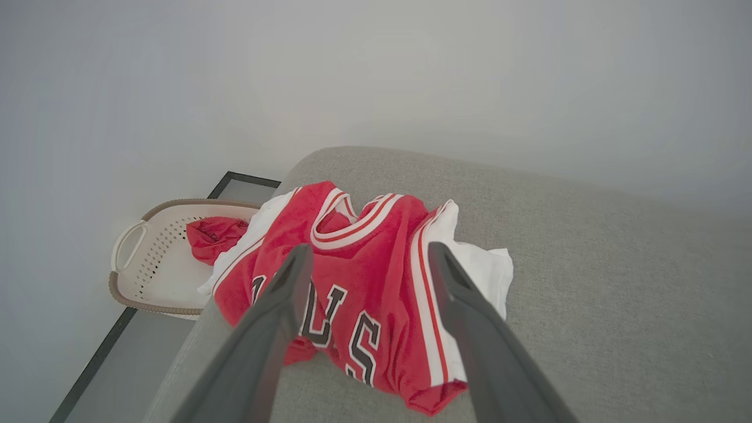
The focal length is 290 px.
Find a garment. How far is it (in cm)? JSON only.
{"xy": [372, 322], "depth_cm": 20.5}
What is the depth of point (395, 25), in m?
0.383
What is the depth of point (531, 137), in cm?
47.4
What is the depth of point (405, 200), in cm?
26.2
